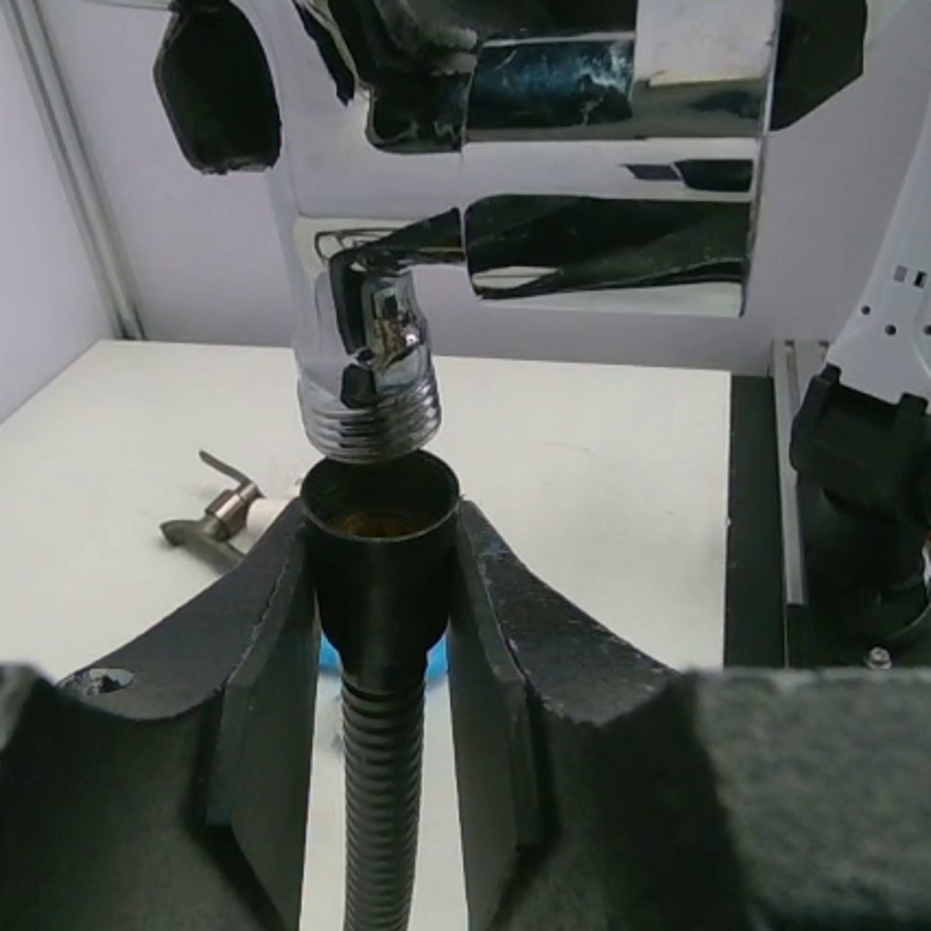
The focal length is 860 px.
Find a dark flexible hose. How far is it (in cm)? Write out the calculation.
Position in the image: (381, 722)
Edges: (348, 805), (418, 805)
Span in pixels = 418 − 348 = 70 px
Actual span ≈ 1.2 cm
Depth = focal length × actual span ÷ span in pixels = 860 × 1.2 ÷ 70 = 14.7 cm
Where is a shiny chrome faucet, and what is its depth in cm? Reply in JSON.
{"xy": [516, 90], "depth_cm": 8.4}
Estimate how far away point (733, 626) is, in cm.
54.2
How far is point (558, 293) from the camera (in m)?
0.088
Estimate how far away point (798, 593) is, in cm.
55.4
